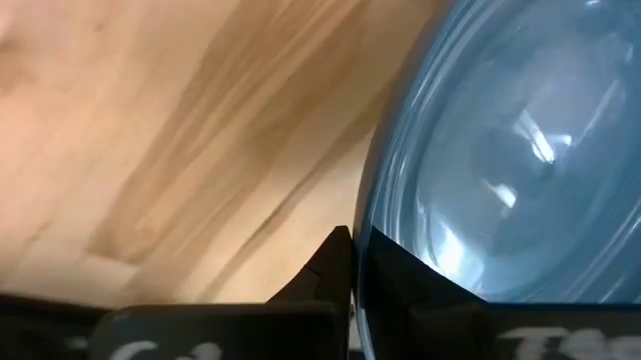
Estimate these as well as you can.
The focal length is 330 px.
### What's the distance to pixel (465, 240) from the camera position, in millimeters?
133 millimetres

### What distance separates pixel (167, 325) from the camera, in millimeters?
35 millimetres

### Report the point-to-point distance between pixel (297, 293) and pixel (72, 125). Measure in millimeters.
123 millimetres

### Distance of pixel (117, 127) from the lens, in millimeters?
135 millimetres

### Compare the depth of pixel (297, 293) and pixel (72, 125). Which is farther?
Pixel (72, 125)

